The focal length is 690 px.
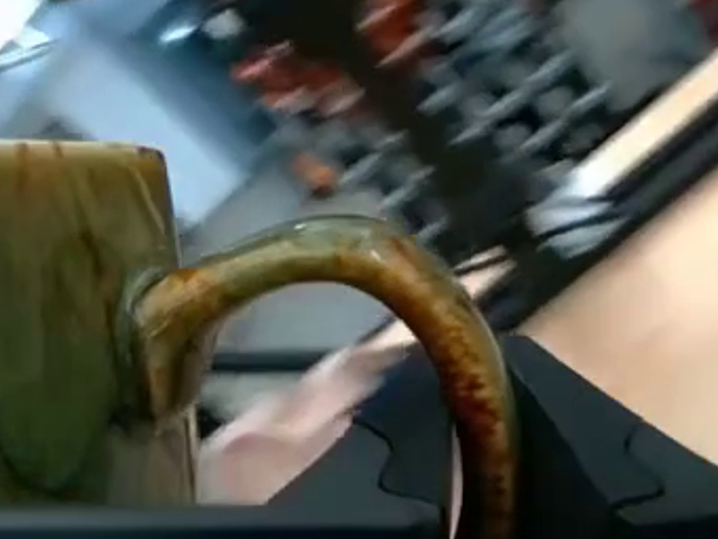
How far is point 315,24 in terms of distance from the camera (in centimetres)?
49.9

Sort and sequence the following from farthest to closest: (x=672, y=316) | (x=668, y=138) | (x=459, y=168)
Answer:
(x=668, y=138)
(x=459, y=168)
(x=672, y=316)

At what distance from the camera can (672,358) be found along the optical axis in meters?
0.502

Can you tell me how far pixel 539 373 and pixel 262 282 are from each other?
3.8 centimetres

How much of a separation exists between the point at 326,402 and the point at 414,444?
566 mm

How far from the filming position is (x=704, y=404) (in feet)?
0.918

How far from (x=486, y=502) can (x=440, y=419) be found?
1.4 cm

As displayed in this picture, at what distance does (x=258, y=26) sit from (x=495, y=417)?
461 mm

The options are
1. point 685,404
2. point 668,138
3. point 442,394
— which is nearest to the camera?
point 442,394

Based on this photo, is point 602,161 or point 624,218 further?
point 602,161

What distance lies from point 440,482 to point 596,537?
15 millimetres

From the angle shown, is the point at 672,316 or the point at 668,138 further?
the point at 668,138

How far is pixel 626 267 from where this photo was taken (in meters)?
0.616

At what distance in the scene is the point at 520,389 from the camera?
0.084 metres

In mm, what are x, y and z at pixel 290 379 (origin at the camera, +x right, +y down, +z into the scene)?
(-68, 111, 700)

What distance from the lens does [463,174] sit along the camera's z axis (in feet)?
1.951

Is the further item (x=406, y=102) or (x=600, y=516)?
(x=406, y=102)

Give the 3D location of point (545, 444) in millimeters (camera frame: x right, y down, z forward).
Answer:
(20, 19, 73)

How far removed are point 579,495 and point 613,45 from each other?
2.893m

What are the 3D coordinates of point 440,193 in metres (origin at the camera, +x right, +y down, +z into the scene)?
(0.073, -0.068, 0.601)

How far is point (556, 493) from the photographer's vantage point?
0.232ft

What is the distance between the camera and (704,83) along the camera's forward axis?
0.721 metres

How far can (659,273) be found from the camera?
574mm
